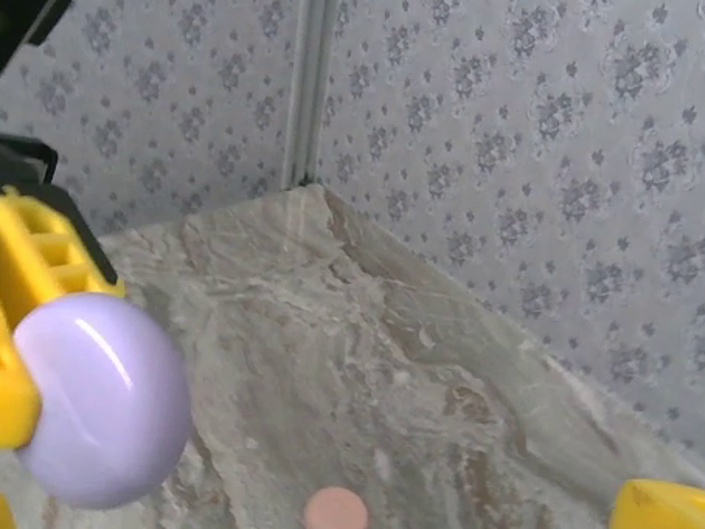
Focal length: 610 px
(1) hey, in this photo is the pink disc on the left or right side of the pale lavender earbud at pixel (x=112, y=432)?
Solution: Right.
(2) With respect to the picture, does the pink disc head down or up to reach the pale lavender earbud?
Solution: Up.
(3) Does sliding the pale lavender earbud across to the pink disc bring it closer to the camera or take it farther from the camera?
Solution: Farther.
